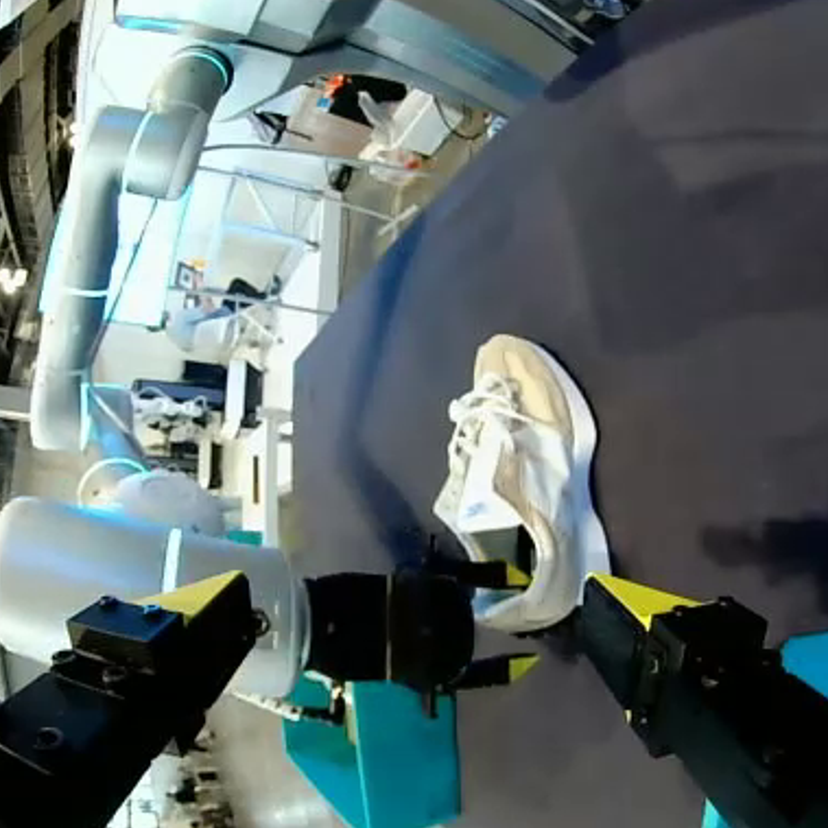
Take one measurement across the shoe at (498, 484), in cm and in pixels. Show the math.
Actual size ≈ 12.9 cm
Edges: (442, 490), (588, 475)
Apparent size = √((588 - 442)² + (490 - 475)²) = 147 px
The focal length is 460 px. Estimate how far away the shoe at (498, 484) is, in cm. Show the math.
Distance from the camera = focal length × actual size / apparent size = 460 × 12.9 / 147 = 40.4 cm
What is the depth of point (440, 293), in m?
0.656
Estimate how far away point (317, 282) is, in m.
3.198
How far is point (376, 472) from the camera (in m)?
0.758
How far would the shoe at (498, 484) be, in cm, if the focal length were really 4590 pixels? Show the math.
Distance from the camera = focal length × actual size / apparent size = 4590 × 12.9 / 147 = 402.8 cm
